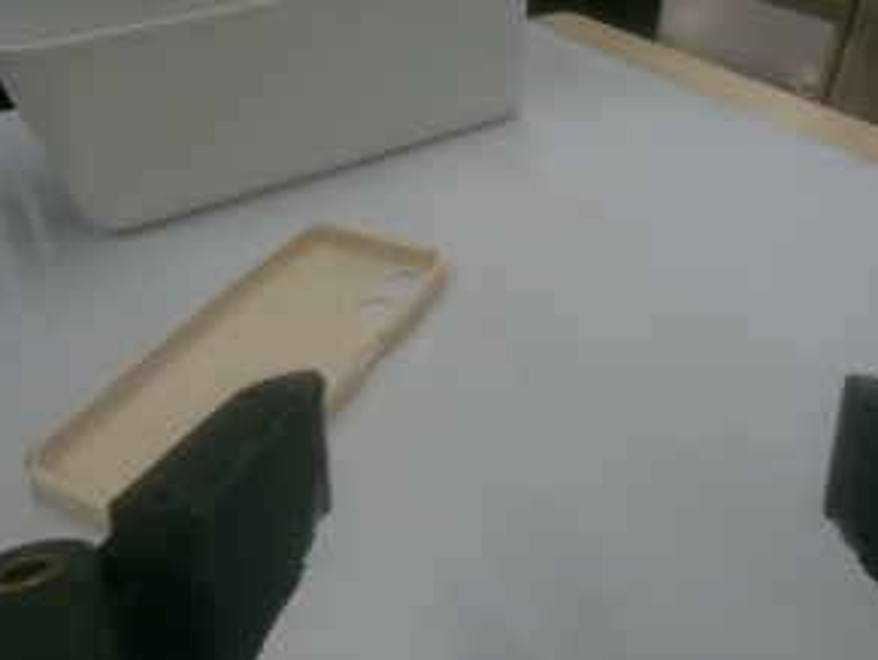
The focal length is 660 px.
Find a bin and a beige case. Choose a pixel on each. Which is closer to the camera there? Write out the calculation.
Bin: pixel (252, 92), depth ≈ 32.6 cm
Beige case: pixel (240, 346), depth ≈ 27.4 cm
Comparison: 27.4 < 32.6
Closer to the camera: beige case
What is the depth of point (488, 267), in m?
0.312
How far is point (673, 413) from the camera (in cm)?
24.5
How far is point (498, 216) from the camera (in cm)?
34.3
